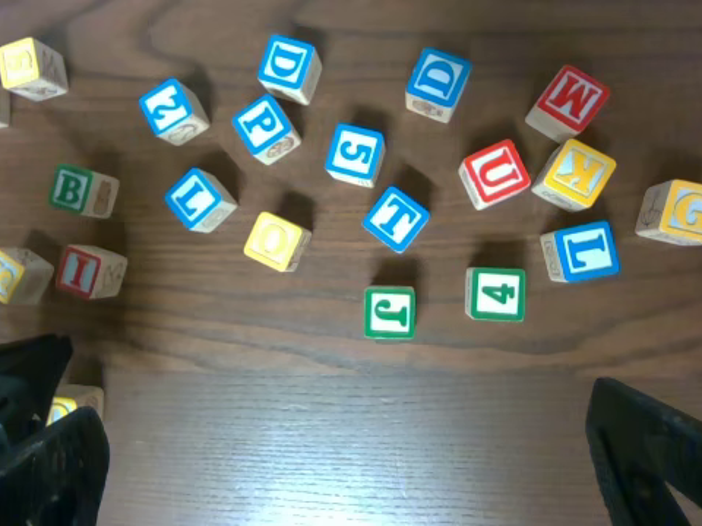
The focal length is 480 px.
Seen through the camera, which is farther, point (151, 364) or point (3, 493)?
point (151, 364)

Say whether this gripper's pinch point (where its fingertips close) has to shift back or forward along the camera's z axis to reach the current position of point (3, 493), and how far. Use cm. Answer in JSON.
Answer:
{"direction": "back", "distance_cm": 2.9}

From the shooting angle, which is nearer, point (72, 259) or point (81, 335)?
point (72, 259)

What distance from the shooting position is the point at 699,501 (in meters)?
0.069

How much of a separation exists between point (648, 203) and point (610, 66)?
0.297ft

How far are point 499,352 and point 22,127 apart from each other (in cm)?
38.6

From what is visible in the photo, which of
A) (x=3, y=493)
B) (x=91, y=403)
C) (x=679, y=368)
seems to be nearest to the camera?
(x=3, y=493)

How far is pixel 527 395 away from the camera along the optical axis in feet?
1.006

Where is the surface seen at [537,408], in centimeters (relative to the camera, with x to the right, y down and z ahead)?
(11.8, 9.2, 30.6)

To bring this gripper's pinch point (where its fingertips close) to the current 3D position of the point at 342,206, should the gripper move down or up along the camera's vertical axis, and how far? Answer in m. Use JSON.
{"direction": "up", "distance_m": 0.072}

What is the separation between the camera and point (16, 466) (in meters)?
0.069

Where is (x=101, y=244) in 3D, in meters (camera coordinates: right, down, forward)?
(-0.185, -0.014, 0.342)

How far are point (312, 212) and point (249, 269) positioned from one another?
0.194 feet

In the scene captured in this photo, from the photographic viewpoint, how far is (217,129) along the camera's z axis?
332mm

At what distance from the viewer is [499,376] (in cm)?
30.9

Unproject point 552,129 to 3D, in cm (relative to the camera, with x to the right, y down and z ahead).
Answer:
(12.1, -8.1, 29.1)

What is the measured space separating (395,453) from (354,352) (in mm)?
72

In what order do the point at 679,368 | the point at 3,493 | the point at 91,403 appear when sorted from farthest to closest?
the point at 91,403
the point at 679,368
the point at 3,493

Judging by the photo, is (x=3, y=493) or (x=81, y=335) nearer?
(x=3, y=493)

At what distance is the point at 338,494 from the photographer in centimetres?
31.9

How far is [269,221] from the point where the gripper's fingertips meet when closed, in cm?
21.5

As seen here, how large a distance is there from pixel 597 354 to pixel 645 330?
0.105ft

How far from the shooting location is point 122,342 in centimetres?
33.9

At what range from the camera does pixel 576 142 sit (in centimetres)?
27.5

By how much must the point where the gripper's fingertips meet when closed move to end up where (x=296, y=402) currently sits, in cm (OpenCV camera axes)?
(-3.3, 6.1, 22.9)

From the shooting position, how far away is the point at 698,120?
297mm

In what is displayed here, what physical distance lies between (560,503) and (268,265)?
23.8 centimetres
